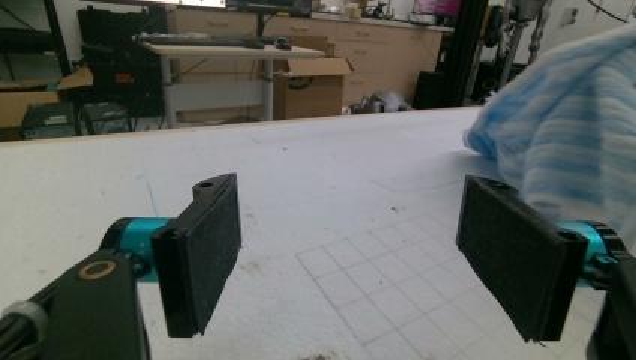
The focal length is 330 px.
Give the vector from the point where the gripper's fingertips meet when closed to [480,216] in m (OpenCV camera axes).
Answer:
(0.036, 0.004, -0.020)

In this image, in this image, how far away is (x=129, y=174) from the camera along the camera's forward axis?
280 millimetres

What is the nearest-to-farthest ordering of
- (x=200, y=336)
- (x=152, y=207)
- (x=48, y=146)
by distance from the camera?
(x=200, y=336) → (x=152, y=207) → (x=48, y=146)

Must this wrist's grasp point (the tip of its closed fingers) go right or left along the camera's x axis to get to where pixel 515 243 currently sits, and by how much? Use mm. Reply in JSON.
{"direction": "right", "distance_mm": 37}

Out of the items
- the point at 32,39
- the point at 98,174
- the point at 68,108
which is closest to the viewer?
the point at 98,174

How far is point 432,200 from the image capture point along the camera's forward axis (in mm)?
283

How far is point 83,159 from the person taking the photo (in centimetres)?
29.9

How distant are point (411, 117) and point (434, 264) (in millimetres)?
394

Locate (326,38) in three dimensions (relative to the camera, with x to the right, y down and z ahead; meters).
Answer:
(0.068, -1.000, 2.303)

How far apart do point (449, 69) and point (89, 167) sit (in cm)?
164.7

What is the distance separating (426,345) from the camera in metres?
0.149

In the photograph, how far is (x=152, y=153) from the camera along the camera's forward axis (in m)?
0.327

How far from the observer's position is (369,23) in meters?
2.629

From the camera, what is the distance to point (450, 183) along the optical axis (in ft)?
1.042

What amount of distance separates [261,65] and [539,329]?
7.036ft

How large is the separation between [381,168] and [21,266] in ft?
0.935

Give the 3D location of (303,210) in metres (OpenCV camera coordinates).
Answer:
(-0.010, 0.024, 0.250)

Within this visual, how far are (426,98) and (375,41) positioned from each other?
71.7 centimetres

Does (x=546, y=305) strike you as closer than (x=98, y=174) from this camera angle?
Yes

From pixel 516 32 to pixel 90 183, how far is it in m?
3.798

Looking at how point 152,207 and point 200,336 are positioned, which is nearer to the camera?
point 200,336

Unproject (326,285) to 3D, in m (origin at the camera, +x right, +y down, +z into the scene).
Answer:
(0.005, 0.059, 0.179)

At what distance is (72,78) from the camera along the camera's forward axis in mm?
2068

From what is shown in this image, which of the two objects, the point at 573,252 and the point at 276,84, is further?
the point at 276,84

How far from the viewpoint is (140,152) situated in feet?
1.074

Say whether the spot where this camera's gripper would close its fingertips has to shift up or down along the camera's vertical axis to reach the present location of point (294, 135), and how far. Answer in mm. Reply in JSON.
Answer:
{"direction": "up", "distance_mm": 61}

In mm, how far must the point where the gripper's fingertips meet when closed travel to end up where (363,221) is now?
136
